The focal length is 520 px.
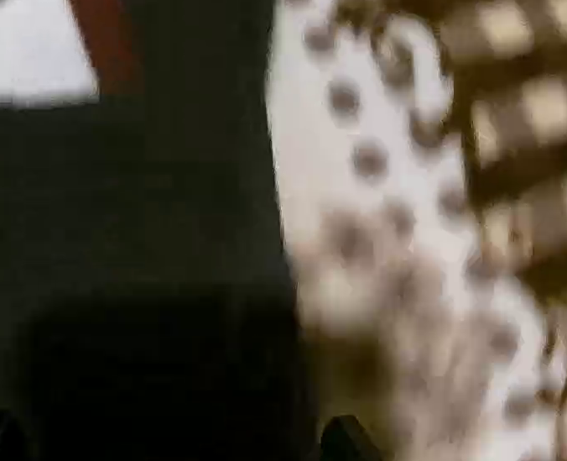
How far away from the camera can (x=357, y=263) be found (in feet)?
0.445

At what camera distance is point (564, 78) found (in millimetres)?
138

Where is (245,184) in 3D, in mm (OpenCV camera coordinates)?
(-10, -13, 142)

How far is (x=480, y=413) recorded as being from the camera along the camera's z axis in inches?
4.81

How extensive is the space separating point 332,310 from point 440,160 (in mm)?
52

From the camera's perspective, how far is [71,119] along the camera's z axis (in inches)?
5.89

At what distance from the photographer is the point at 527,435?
0.119 meters

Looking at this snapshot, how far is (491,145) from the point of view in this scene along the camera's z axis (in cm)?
13.8

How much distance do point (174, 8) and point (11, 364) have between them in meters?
0.125

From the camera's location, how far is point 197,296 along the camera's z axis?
0.434 feet

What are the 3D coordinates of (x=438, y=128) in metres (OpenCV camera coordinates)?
(0.045, -0.030, 0.142)

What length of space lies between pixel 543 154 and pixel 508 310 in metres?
0.046

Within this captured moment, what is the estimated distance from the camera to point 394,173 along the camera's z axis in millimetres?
140

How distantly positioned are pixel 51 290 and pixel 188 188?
0.160 feet

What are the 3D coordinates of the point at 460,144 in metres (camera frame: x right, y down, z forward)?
(0.051, -0.025, 0.140)

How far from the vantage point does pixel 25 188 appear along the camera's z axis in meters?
0.144

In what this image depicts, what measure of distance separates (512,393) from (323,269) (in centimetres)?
6.2

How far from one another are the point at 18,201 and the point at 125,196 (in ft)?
0.118
